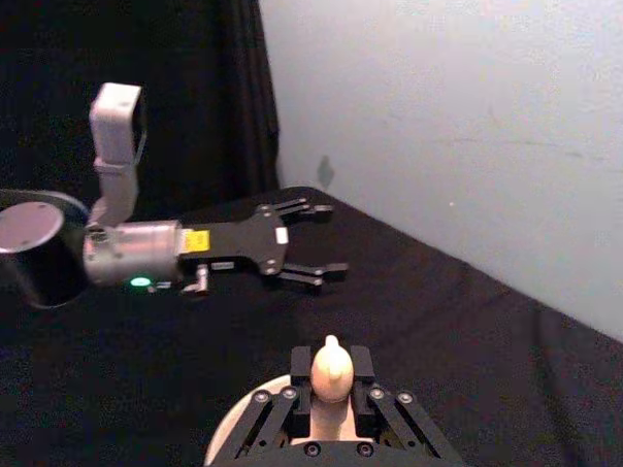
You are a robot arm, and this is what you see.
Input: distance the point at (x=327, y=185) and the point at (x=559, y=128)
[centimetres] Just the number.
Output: 49.0
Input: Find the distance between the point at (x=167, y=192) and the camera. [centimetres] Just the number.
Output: 94.0
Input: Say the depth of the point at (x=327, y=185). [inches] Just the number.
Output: 33.2
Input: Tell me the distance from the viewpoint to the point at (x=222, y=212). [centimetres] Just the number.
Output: 81.0
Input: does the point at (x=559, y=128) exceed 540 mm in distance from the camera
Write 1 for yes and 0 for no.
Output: 0
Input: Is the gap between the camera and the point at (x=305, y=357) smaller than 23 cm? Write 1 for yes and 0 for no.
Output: 1
